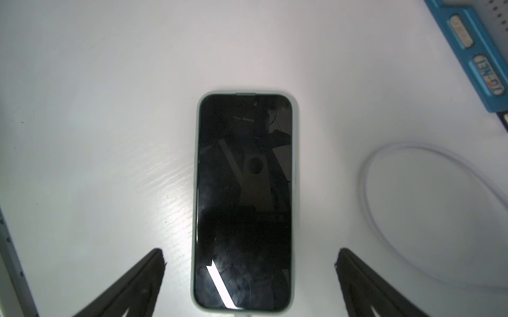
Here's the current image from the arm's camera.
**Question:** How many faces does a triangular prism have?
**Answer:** Five faces.

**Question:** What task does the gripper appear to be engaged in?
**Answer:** The gripper appears to be positioned to pick up a phone from a white surface.

**Question:** In the gripper's own frame, what's the up/down move from the current aim to the phone near [245, 202]? In centimetres, please.
**Answer:** 0.2 centimetres up.

**Question:** how far left-right is the phone near [245, 202] relative to the hand
In centimetres, please.
**Answer:** 0.4 centimetres left.

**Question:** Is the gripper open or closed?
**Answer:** It is open.

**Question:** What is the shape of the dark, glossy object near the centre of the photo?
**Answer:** It is a rectangle with rounded corners.

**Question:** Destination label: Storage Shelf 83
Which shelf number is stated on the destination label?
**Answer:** The destination label states shelf number 83.

